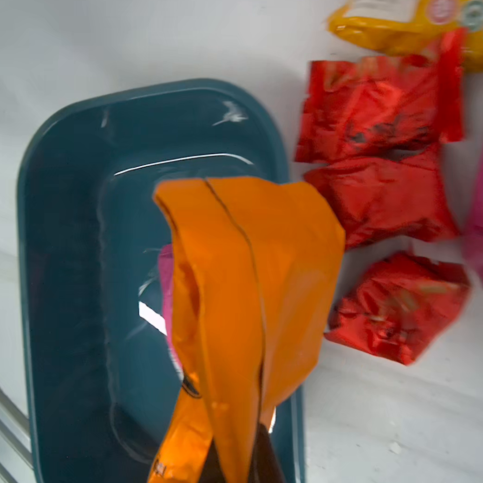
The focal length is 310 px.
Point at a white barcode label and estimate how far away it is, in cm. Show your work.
Position in the image: (371, 6)
Opposite edges: (349, 4), (418, 4)
Size in pixels = 418 - 349 = 69 px
Actual size ≈ 3.7 cm
Depth = focal length × actual size / size in pixels = 310 × 3.7 / 69 = 16.6 cm
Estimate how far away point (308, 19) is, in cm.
21.1
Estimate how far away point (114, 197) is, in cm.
24.2
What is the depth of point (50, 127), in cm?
18.5
